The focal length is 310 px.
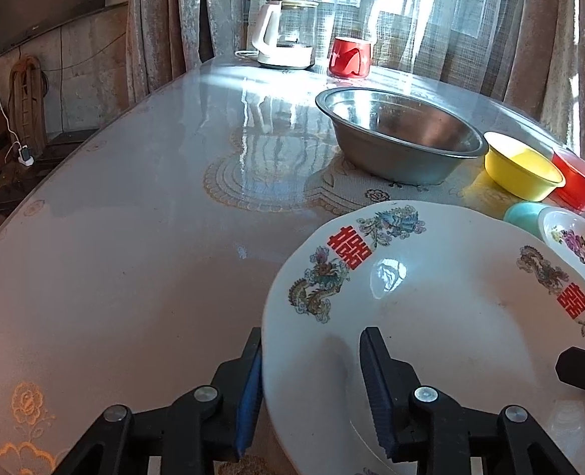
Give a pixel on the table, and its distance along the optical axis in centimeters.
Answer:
(115, 254), 18.4 centimeters

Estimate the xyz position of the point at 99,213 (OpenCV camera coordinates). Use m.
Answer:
(-0.158, -0.021, 0.215)

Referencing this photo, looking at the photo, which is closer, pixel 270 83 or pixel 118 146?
pixel 118 146

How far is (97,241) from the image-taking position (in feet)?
0.63

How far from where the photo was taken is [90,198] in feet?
0.76

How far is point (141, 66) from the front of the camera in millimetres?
995

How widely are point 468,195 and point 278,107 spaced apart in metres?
0.28

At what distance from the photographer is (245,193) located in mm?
239

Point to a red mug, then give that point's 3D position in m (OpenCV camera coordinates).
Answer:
(348,55), at (0.109, -0.378, 0.552)

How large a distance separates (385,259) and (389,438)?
0.11 meters

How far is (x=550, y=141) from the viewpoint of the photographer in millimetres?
532

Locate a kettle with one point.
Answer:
(284, 34)

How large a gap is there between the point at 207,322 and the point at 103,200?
160 millimetres

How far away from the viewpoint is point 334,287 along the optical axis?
14.0cm

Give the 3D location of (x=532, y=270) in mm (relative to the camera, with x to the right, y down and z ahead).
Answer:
(149, 19, 149)

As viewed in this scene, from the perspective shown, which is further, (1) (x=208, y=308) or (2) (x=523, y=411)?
(1) (x=208, y=308)

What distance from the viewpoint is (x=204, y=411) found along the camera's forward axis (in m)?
0.07

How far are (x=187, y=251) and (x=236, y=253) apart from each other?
0.03 metres

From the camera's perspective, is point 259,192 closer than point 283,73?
Yes

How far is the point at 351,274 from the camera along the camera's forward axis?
149mm
